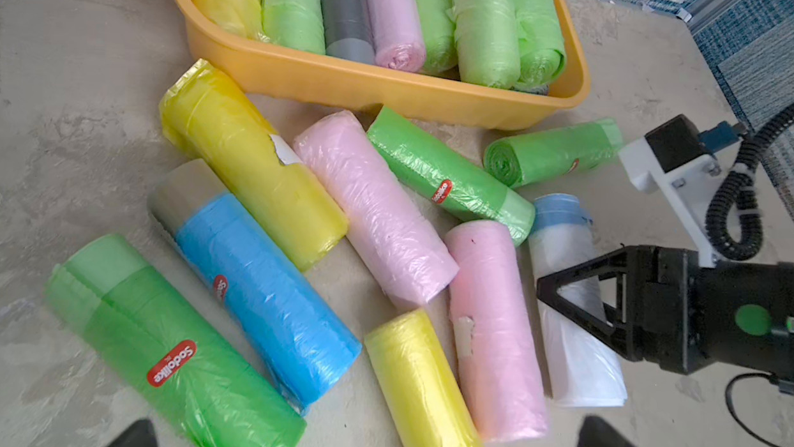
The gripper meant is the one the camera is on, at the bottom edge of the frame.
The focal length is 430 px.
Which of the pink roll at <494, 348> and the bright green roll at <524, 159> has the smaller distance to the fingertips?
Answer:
pink roll
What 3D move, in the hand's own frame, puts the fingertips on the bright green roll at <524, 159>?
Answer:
right: 0.129 m / down: 0.050 m / forward: 0.267 m
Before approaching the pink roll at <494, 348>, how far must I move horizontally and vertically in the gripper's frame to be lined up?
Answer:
right: 0.080 m / down: 0.121 m
